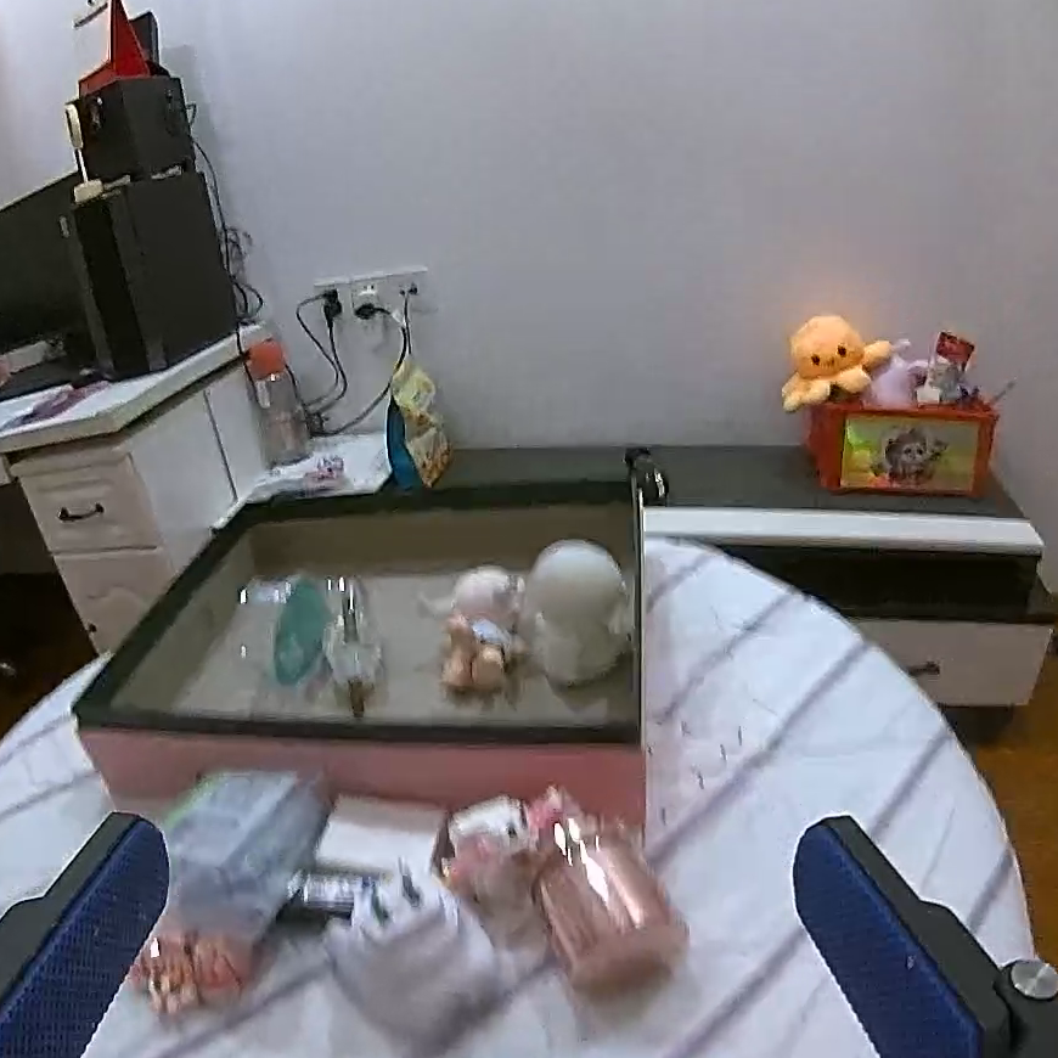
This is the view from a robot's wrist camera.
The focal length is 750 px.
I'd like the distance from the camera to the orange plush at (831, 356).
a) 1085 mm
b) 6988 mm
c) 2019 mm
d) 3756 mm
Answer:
a) 1085 mm
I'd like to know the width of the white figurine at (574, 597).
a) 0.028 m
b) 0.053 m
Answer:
b) 0.053 m
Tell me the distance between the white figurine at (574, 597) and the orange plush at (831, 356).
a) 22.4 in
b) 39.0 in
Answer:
b) 39.0 in
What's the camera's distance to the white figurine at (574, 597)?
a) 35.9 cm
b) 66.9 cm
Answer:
a) 35.9 cm
